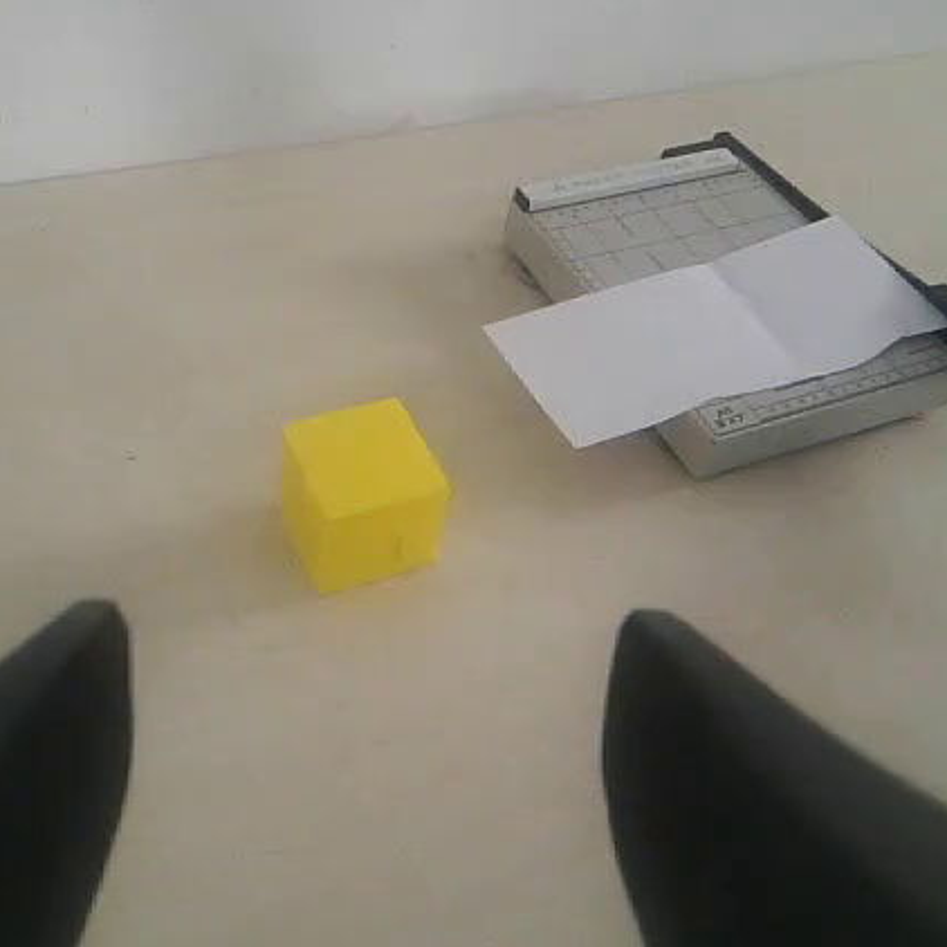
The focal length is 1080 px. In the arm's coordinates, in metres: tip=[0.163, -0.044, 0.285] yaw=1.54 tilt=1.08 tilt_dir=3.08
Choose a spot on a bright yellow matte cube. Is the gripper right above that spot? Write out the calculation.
Bright yellow matte cube: at (362, 481)
Going straight down, the gripper lands: below the picture
Offset right in the picture ≈ 0.020 m
Offset up in the picture ≈ 0.249 m
Picture right, in the arm's axes = (cos(yaw), sin(yaw)) = (cos(1.54), sin(1.54)) = (0.031, 1.000)
Picture up, in the arm's axes = (-sin(yaw), cos(yaw)) = (-1.000, 0.031)
Move = offset right × picture right + offset up × picture up = 0.020 × (0.031, 1.000) + 0.249 × (-1.000, 0.031) = (-0.248, 0.028) m
New position = tip + move = (0.163, -0.044) + (-0.248, 0.028) = (-0.085, -0.016) m
Length of the move = √((-0.248)² + 0.028²) = 0.250 m
Lined up (within 0.02 m)? 0.250 ≥ 0.02, so no
